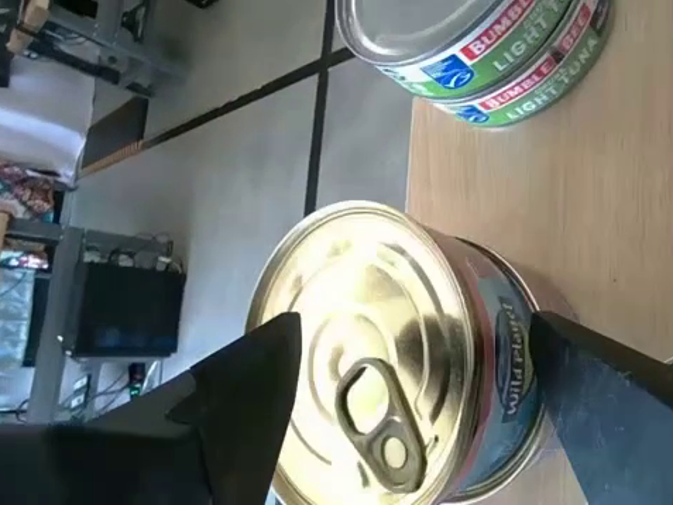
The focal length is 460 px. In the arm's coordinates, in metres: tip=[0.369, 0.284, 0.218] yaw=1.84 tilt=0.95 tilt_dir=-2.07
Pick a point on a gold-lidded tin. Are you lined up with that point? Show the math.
Gold-lidded tin: pixel (391, 378)
Spot straight below the gripper: (421, 335)
Gap right in the image ~ -0.004 m
Gap up in the image ~ -0.009 m
Image right, in the arm's axes = (cos(yaw), sin(yaw)) = (cos(1.84), sin(1.84)) = (-0.266, 0.964)
Image up, in the arm's axes = (-sin(yaw), cos(yaw)) = (-0.964, -0.266)
Move = gap right * image right + gap up * image up = -0.004 * (-0.266, 0.964) + (-0.009) * (-0.964, -0.266) = (0.010, -0.001) m
Target = tip + move = (0.369, 0.284) + (0.010, -0.001) = (0.379, 0.283) m
Length of the move = sqrt(0.010**2 + (-0.001)**2) = 0.010 m
Lined up (within 0.02 m)? 0.010 < 0.02, so yes
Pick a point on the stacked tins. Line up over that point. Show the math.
Stacked tins: pixel (490, 48)
Spot straight below the gripper: (421, 335)
Gap right in the image ~ 0.009 m
Gap up in the image ~ 0.091 m
Image right, in the arm's axes = (cos(yaw), sin(yaw)) = (cos(1.84), sin(1.84)) = (-0.266, 0.964)
Image up, in the arm's axes = (-sin(yaw), cos(yaw)) = (-0.964, -0.266)
Move = gap right * image right + gap up * image up = 0.009 * (-0.266, 0.964) + 0.091 * (-0.964, -0.266) = (-0.090, -0.016) m
Target = tip + move = (0.369, 0.284) + (-0.090, -0.016) = (0.279, 0.268) m
Length of the move = sqrt((-0.090)**2 + (-0.016)**2) = 0.091 m
Lined up already (within 0.02 m)? 0.091 >= 0.02, so no
